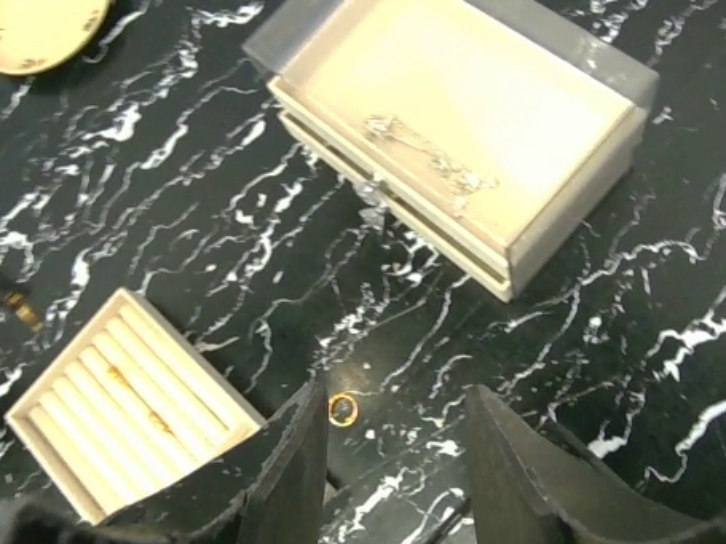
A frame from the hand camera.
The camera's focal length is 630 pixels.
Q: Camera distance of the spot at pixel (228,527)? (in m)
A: 0.069 m
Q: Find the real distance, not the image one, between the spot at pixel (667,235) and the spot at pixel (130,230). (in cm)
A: 42.6 cm
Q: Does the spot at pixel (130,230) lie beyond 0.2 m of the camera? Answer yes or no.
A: yes
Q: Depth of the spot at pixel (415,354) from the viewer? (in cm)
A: 44.2 cm
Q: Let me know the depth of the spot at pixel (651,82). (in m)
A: 0.353 m
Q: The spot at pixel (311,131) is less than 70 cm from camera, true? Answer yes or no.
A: yes
